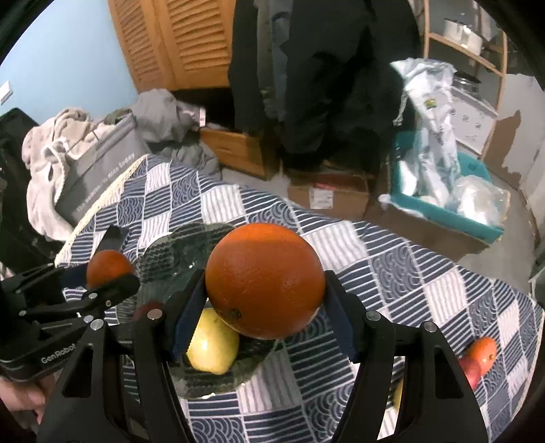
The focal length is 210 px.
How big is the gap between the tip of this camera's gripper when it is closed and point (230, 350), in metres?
0.129

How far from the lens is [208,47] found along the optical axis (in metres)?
0.501

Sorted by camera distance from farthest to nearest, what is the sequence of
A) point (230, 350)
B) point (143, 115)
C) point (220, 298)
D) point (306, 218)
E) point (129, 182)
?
1. point (143, 115)
2. point (129, 182)
3. point (306, 218)
4. point (230, 350)
5. point (220, 298)

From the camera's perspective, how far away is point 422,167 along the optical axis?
373 mm

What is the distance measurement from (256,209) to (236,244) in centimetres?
25.2

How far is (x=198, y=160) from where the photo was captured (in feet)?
2.809

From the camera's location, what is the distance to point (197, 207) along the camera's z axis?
371 mm

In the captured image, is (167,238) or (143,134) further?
(143,134)

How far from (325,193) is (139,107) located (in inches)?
29.50

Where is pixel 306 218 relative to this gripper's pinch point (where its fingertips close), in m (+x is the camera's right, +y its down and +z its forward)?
(0.062, -0.040, 0.180)

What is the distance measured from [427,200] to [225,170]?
0.847 meters

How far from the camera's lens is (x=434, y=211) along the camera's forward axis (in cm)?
33.2

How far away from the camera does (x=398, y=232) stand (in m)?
0.437

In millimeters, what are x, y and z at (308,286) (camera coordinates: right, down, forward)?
(21, 31, 92)

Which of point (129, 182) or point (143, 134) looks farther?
point (143, 134)

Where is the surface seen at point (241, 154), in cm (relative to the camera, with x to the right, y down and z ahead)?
(-9.3, -27.2, 84.1)

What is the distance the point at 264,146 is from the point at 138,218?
0.538m

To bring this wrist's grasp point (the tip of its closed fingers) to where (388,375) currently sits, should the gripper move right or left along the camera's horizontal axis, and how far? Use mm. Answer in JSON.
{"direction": "right", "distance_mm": 35}

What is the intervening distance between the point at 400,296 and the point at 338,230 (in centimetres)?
13.6

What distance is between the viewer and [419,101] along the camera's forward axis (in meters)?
0.276

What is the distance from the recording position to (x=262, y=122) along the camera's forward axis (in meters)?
0.552

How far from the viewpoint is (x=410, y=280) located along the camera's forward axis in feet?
0.784

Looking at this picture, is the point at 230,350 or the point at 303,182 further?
the point at 303,182

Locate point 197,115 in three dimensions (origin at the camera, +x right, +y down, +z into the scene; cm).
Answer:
(-29.7, -46.8, 82.2)

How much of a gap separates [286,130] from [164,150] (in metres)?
0.531

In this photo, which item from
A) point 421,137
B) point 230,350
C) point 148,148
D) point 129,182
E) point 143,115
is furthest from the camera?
point 143,115

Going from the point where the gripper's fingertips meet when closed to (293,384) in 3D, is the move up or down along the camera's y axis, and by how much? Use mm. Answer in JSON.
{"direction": "down", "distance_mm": 145}
